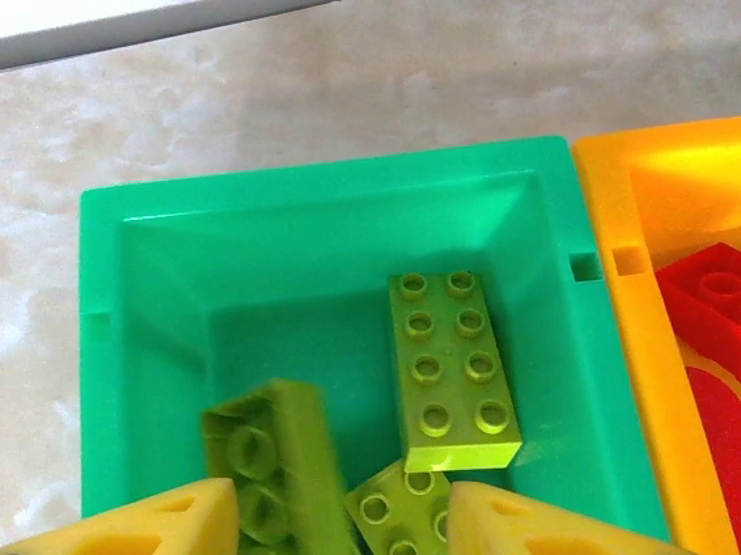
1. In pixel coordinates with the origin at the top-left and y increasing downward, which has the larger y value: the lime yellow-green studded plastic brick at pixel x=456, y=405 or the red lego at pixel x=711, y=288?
the lime yellow-green studded plastic brick
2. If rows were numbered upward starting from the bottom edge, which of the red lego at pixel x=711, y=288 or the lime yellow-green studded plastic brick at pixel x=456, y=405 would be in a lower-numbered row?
the lime yellow-green studded plastic brick
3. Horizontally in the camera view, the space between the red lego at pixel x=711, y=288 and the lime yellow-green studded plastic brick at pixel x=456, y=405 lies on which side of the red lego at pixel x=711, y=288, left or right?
left
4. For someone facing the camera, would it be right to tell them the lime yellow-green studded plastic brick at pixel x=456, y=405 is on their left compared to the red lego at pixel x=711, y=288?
no
